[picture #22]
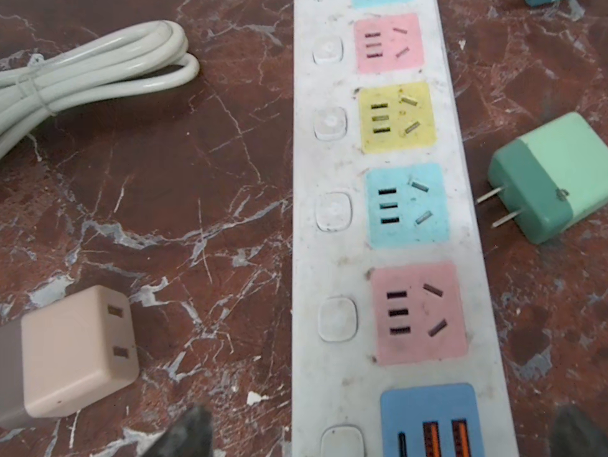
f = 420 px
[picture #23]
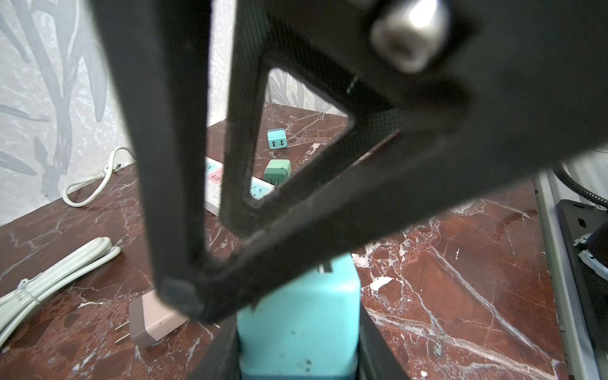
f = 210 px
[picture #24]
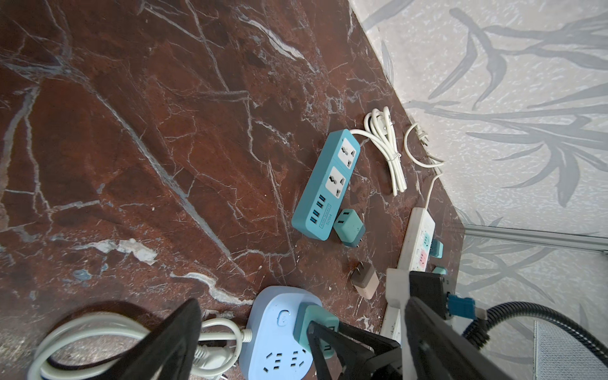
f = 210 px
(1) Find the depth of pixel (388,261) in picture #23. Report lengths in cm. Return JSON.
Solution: {"value_cm": 26}
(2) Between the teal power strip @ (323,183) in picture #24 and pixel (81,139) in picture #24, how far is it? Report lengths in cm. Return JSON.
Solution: {"value_cm": 24}
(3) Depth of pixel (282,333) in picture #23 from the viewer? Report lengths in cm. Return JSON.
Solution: {"value_cm": 7}
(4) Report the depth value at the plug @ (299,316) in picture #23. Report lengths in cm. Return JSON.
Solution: {"value_cm": 7}
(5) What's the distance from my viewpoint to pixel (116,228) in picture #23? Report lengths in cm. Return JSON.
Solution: {"value_cm": 33}
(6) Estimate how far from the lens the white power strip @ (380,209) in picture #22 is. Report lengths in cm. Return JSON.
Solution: {"value_cm": 18}
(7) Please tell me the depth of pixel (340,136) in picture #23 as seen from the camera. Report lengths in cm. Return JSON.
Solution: {"value_cm": 8}
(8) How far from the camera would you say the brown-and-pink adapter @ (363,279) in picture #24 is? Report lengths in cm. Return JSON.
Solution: {"value_cm": 36}
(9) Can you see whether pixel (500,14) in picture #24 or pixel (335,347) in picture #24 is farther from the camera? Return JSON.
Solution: {"value": "pixel (500,14) in picture #24"}
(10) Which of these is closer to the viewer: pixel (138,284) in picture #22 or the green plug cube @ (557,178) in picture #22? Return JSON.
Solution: {"value": "green plug cube @ (557,178) in picture #22"}
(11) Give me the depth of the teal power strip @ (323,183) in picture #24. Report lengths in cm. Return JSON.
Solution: {"value_cm": 30}
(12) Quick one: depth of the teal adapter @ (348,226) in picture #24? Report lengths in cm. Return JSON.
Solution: {"value_cm": 34}
